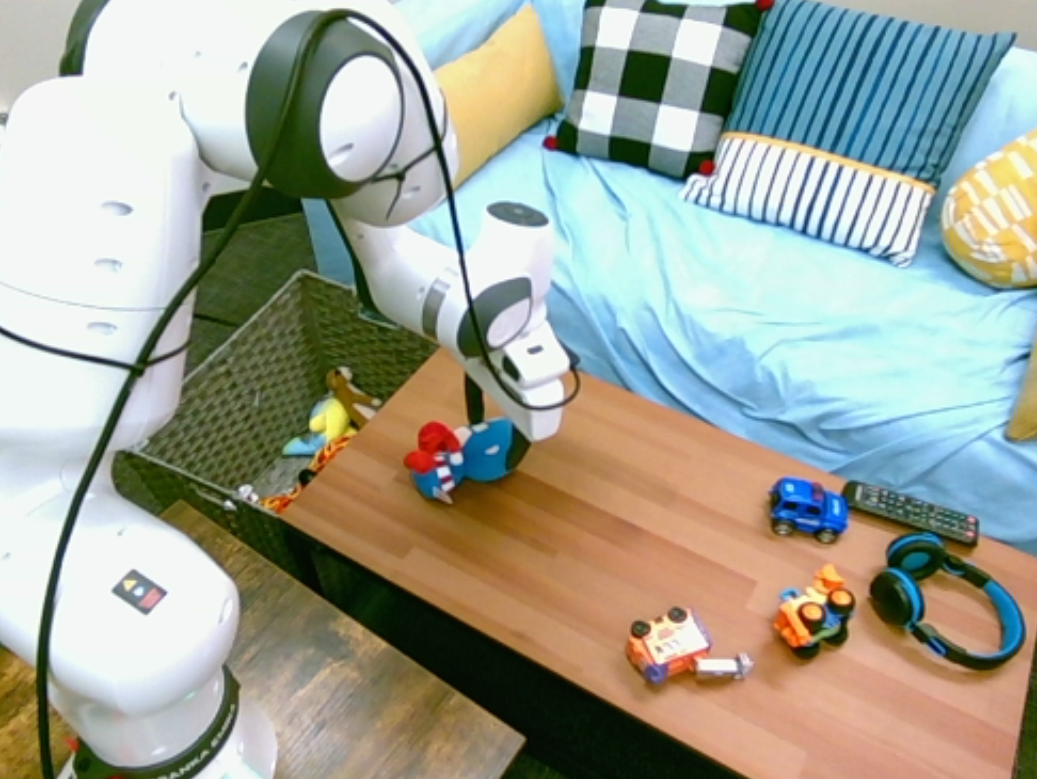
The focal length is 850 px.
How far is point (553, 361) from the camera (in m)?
0.951
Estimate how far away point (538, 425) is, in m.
0.976
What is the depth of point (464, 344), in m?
0.845
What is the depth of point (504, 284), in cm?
85.0
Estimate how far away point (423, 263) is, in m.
0.862
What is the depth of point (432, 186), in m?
0.633
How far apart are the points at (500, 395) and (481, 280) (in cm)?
22.0
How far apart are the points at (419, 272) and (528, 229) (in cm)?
11.9
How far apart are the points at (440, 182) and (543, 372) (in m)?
0.343
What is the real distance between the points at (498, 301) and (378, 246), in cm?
12.9
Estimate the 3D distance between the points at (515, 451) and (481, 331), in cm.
26.5
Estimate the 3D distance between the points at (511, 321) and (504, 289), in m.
0.034
